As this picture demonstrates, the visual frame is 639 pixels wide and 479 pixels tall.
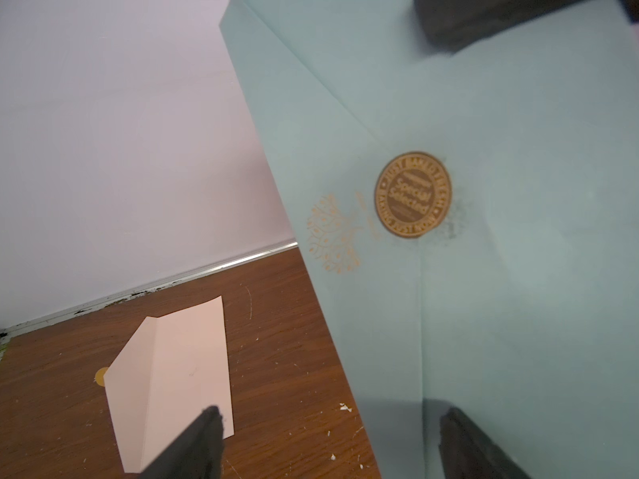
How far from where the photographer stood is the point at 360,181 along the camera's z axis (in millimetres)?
96

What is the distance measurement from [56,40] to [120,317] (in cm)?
36.4

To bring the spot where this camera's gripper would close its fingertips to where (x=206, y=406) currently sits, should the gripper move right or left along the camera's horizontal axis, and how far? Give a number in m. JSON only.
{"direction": "left", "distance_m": 0.153}

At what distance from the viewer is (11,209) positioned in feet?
1.257

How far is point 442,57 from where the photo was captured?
0.079 metres

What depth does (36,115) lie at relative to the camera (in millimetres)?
339

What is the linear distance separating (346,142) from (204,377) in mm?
392

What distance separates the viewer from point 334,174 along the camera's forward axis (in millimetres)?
102

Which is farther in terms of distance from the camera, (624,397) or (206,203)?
(206,203)

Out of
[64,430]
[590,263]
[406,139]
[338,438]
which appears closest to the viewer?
[590,263]

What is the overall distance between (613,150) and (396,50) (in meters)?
0.062

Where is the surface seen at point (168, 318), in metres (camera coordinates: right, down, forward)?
(-0.252, 0.126, 0.453)

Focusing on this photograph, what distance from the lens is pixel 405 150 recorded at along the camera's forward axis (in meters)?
0.087

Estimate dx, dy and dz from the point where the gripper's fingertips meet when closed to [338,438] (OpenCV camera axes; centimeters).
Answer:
(1.9, 16.5, 21.5)

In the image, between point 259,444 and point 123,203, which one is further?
point 123,203

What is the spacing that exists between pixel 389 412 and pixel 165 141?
426 millimetres

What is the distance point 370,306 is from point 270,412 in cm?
31.4

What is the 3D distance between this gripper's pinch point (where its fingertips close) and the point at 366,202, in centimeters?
7.1

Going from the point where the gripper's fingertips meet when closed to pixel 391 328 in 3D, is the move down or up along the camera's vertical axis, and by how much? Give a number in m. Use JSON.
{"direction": "up", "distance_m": 0.028}

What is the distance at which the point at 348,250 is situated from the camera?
0.099 metres

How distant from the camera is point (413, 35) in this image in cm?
8.2

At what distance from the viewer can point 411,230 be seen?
0.087 meters

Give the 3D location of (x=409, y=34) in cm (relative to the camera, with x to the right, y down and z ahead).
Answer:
(2.7, -5.7, 8.3)

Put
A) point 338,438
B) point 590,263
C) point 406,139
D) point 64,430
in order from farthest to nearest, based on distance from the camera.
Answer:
1. point 64,430
2. point 338,438
3. point 406,139
4. point 590,263

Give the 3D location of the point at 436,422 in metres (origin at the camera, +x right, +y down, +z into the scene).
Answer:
(0.041, 0.060, 0.089)

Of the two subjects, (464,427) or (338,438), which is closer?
(464,427)
